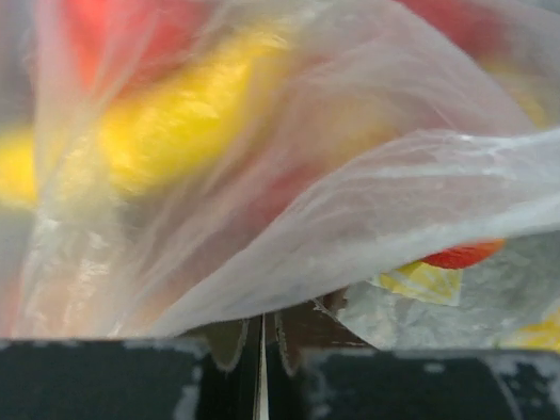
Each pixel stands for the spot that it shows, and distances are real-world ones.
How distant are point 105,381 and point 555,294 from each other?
0.803ft

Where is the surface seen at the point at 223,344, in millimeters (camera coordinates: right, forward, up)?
(-9, 76, -22)

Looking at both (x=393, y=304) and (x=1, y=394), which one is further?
(x=393, y=304)

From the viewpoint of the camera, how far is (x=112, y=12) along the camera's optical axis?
189mm

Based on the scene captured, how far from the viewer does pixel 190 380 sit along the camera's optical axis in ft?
0.109

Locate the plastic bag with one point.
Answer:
(451,179)

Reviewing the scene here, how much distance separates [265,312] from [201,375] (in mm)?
63

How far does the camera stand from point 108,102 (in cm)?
18.4

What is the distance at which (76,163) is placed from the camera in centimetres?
18.6

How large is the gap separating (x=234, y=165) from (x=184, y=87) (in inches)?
1.47

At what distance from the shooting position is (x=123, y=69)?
185mm

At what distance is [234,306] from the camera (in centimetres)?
9.8

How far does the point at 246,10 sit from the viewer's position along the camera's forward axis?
188 millimetres

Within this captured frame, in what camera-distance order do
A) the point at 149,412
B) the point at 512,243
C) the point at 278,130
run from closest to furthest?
the point at 149,412, the point at 278,130, the point at 512,243

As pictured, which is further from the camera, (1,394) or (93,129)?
(93,129)

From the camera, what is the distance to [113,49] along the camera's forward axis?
18.7 cm

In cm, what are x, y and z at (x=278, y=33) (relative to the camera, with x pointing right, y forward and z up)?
(-0.1, 18.4, 7.1)

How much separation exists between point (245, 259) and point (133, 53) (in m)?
0.107
